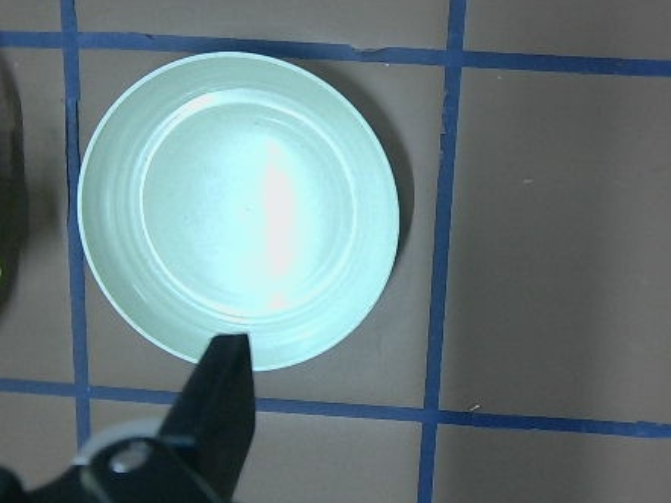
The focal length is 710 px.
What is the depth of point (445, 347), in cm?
46.6
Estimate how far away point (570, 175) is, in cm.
44.0
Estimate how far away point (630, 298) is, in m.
0.454
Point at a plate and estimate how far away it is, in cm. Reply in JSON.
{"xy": [240, 210], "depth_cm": 44.7}
